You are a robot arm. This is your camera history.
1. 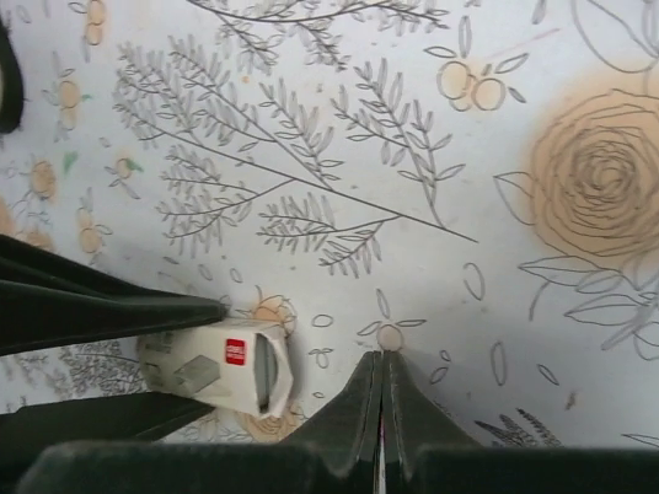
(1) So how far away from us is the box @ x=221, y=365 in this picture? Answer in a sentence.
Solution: Seen from the camera, the box @ x=221, y=365 lies at a depth of 16.3 centimetres.
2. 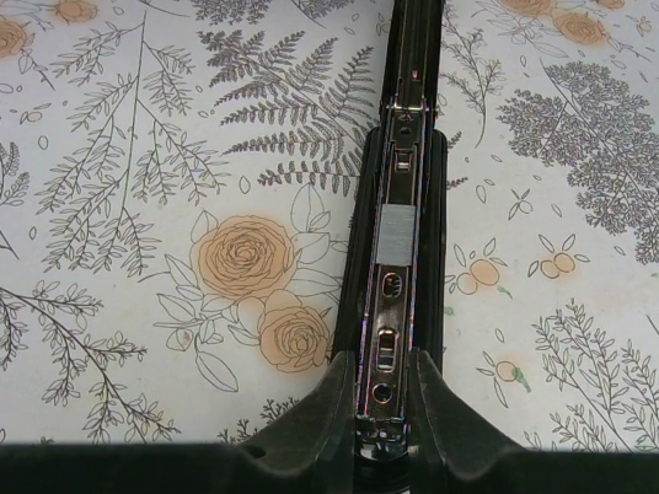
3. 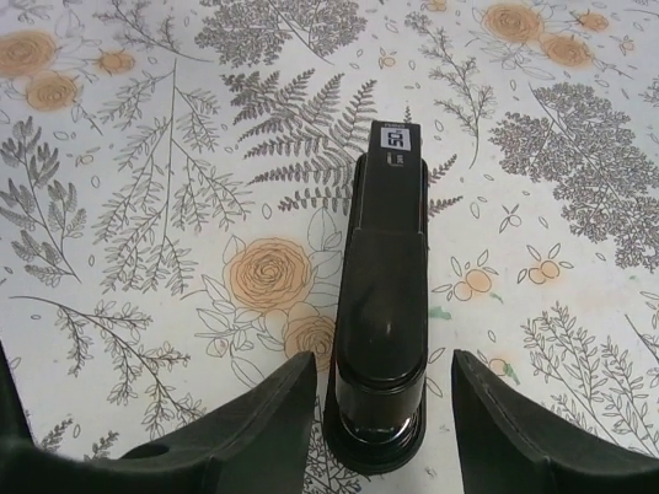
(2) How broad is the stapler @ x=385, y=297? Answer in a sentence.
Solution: The real width of the stapler @ x=385, y=297 is roughly 2.7 centimetres.
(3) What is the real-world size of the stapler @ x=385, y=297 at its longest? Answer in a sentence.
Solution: The real-world length of the stapler @ x=385, y=297 comes to approximately 15.2 centimetres.
